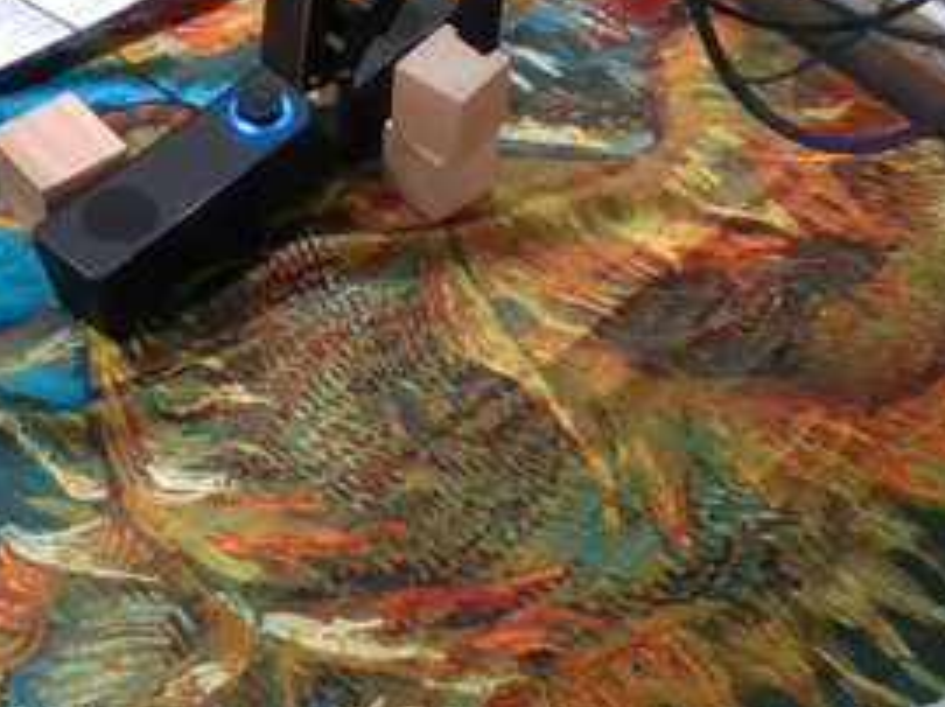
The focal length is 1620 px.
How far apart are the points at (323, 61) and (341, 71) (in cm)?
0.9
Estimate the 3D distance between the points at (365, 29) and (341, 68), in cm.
2.0
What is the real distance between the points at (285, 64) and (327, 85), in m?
0.028
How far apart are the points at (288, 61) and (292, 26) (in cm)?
2.0
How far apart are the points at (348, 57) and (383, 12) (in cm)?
2.4
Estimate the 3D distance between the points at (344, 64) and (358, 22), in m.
0.019
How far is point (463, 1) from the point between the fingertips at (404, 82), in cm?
4.8
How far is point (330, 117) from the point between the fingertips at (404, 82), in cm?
5.3
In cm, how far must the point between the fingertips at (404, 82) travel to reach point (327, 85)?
6.3
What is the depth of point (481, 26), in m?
0.751
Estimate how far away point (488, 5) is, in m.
0.739
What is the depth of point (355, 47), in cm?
68.1
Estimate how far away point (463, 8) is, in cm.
75.4
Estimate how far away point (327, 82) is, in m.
0.692
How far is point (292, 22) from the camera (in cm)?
65.4
